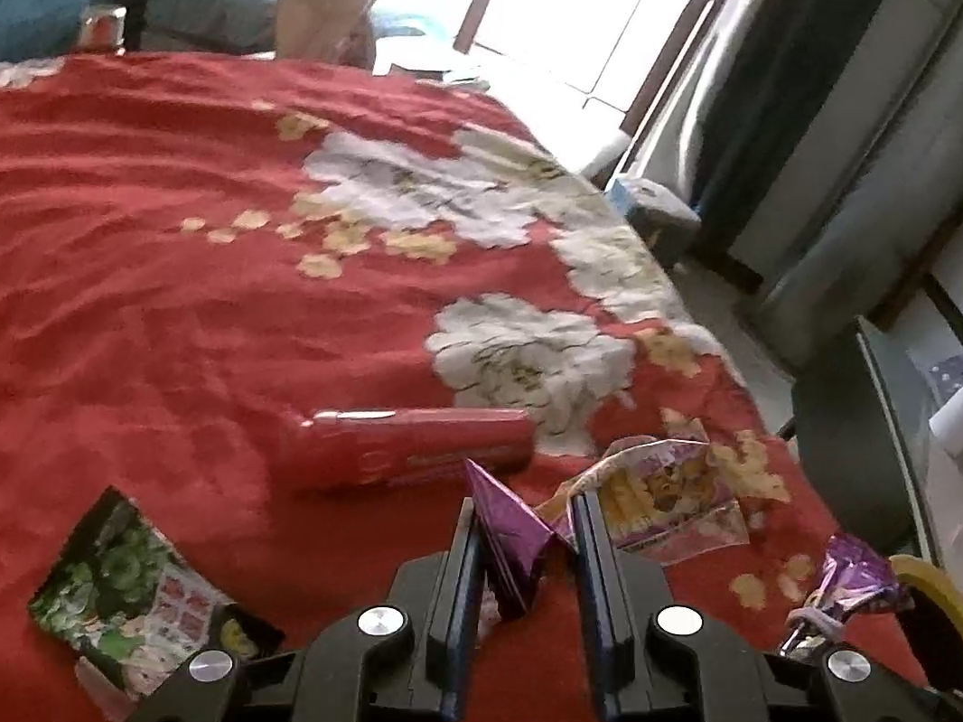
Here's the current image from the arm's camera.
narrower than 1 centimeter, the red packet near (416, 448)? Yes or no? No
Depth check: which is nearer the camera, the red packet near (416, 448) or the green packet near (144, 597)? The green packet
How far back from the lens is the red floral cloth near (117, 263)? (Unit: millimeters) 200 millimeters
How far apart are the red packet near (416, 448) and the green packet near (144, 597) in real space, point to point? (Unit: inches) 4 inches
